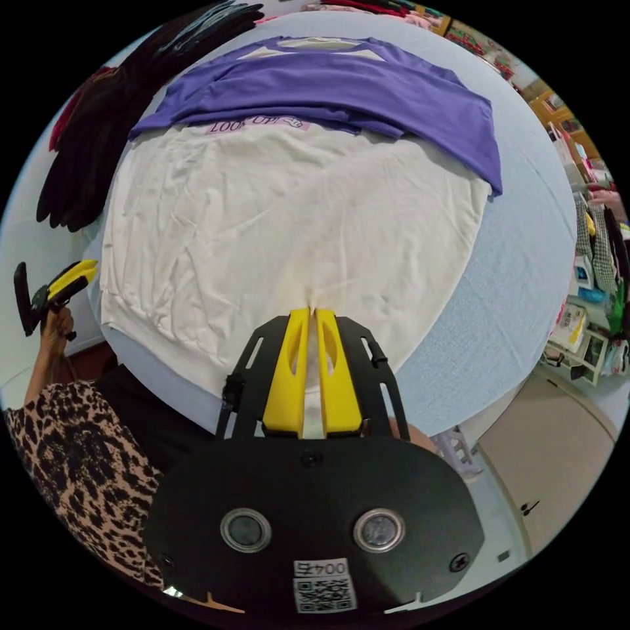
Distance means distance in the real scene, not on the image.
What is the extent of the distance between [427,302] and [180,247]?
1.008 ft

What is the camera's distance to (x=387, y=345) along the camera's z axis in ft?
0.643

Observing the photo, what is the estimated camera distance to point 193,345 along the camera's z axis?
220 millimetres

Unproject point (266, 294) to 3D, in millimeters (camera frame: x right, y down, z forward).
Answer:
(-50, -29, 197)

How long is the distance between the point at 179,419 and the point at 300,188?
1.468ft

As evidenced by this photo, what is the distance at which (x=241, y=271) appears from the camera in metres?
0.193

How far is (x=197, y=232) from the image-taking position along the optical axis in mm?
184

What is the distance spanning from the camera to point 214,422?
0.893 feet

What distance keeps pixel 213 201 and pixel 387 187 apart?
20.3cm

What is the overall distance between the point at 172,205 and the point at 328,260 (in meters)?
0.230

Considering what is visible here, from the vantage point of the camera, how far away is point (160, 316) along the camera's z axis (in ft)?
0.697

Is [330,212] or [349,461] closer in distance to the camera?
[349,461]

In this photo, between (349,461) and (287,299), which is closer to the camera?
(349,461)

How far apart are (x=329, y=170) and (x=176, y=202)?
205 millimetres

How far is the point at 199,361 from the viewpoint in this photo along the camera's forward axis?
9.06 inches

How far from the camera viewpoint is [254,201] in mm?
176

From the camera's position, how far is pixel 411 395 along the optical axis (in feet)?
0.707

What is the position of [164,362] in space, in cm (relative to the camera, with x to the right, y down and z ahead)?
(-25.0, 7.1, 24.5)

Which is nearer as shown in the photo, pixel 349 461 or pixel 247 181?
pixel 349 461

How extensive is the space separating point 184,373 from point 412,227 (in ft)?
1.218

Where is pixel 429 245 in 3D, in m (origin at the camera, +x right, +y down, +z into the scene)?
(0.129, -0.083, 0.167)
